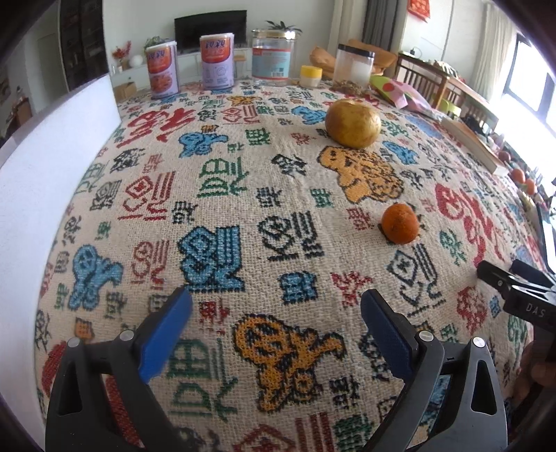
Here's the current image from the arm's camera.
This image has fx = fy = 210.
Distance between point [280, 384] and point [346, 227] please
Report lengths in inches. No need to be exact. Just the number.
5
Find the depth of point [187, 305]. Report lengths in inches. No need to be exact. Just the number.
4
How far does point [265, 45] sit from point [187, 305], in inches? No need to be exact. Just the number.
17
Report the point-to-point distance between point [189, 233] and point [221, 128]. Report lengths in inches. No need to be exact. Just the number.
6
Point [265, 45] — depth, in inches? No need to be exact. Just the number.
12
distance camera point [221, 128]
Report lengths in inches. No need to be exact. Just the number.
9
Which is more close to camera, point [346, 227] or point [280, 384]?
point [280, 384]
